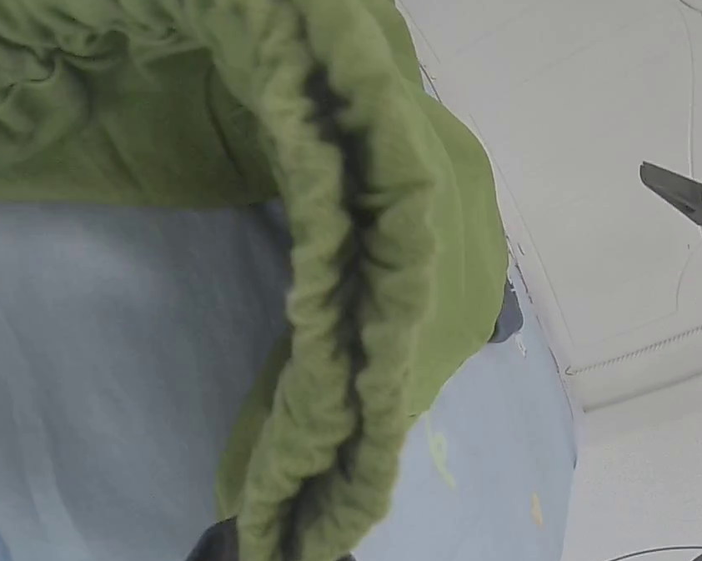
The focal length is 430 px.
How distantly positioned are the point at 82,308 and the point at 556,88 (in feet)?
2.950

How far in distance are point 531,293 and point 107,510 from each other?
2.742 ft

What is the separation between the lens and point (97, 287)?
0.108 m

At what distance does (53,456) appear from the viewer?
80 mm

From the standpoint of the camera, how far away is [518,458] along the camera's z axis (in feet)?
1.236

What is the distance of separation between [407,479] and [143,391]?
14.5 centimetres

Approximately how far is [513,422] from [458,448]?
0.160m

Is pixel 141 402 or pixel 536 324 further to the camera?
pixel 536 324

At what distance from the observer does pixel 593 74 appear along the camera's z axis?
28.98 inches

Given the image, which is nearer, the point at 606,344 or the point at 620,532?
the point at 620,532

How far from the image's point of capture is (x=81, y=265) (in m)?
0.105

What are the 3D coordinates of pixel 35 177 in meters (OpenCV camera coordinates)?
(-0.084, -0.029, 0.096)

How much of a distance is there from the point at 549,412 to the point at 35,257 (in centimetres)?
62.3

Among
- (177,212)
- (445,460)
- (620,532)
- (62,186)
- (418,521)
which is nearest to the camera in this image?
(62,186)

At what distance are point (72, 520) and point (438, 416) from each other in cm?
21.8

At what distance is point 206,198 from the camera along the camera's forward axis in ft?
0.506

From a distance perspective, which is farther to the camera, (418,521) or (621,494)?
(621,494)

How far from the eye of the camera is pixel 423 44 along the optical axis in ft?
2.940

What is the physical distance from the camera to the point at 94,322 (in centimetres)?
10.3

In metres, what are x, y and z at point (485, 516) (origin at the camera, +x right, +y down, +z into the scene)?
(0.096, 0.157, 0.270)

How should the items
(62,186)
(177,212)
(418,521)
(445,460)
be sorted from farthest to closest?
(445,460) → (418,521) → (177,212) → (62,186)

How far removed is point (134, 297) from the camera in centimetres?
11.7

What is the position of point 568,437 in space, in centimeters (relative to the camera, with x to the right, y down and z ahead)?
(34.7, 23.8, 63.3)
